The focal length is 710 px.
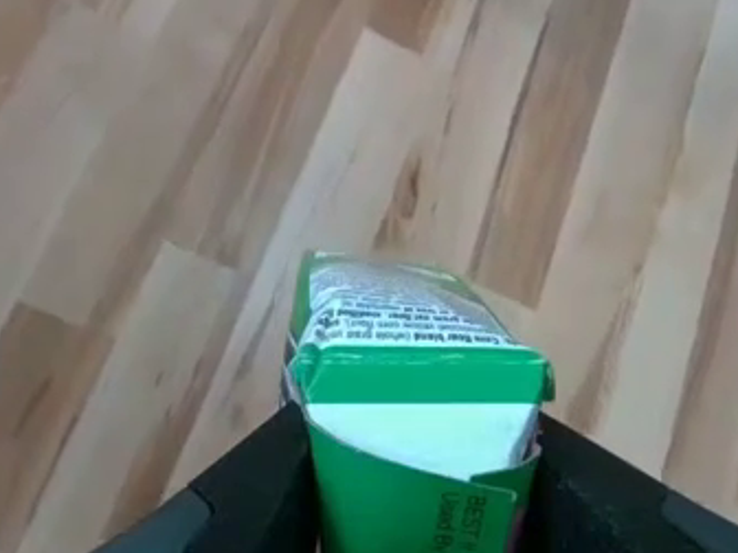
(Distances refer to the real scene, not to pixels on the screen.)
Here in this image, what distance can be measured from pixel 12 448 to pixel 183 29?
20.5 centimetres

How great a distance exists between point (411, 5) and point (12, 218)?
8.83 inches

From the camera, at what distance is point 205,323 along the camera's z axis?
312 mm

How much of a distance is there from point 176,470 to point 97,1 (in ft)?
0.720

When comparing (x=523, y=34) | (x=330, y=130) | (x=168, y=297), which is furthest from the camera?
(x=523, y=34)

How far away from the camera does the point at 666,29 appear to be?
42.1 cm

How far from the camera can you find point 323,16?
0.364m

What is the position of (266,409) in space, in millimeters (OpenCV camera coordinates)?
(-45, 59, 311)

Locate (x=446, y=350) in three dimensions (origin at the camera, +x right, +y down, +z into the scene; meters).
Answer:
(0.009, 0.009, 0.085)

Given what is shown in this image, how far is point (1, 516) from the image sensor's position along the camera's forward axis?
273mm

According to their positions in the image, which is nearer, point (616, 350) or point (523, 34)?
point (616, 350)

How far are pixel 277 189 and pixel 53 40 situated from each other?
0.399 feet

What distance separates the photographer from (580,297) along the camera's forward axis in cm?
36.5

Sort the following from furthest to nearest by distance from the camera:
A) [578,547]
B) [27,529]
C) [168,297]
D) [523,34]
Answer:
[523,34], [168,297], [27,529], [578,547]

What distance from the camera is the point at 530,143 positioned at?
14.88 inches

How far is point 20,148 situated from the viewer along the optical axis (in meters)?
0.309

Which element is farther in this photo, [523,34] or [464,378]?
[523,34]

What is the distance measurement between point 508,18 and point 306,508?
36.1 centimetres

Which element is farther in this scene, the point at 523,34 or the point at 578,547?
the point at 523,34

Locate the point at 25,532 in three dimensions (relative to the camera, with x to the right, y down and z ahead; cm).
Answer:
(-13.7, 10.2, 27.4)

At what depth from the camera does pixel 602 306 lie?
1.205ft

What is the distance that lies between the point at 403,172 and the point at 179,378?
14.6cm

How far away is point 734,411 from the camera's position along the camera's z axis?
1.224ft
